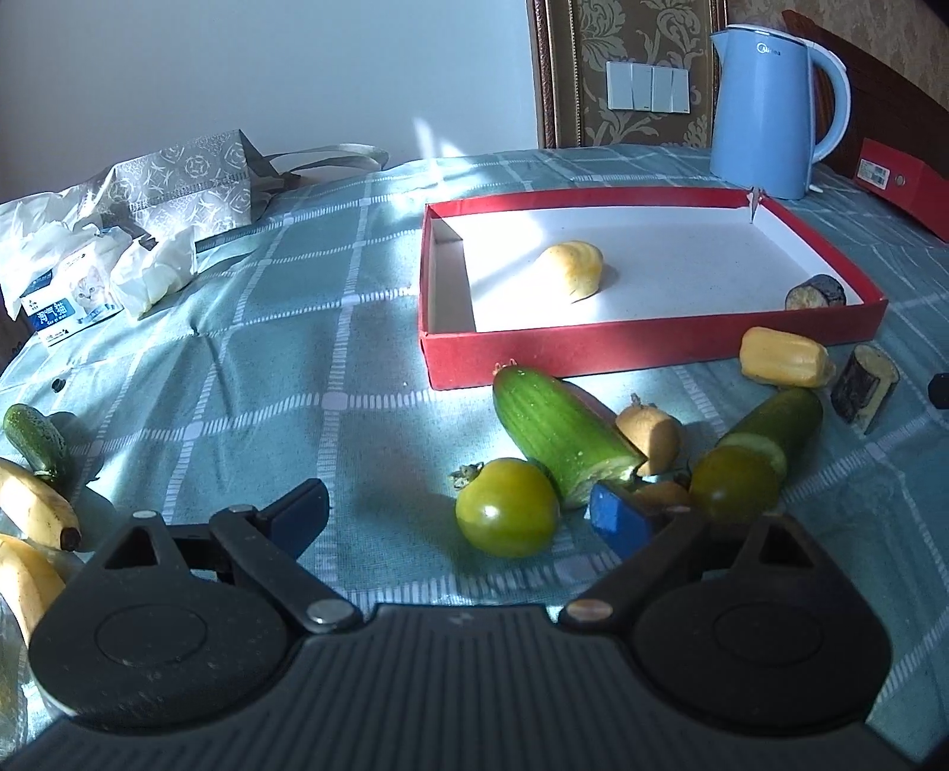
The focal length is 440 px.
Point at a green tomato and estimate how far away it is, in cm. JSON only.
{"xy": [509, 509], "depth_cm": 13.4}
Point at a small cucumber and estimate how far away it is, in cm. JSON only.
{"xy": [782, 424], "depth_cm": 14.1}
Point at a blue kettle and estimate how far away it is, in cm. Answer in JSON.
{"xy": [763, 132], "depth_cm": 39.8}
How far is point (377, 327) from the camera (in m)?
0.266
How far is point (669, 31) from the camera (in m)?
0.536
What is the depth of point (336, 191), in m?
0.520
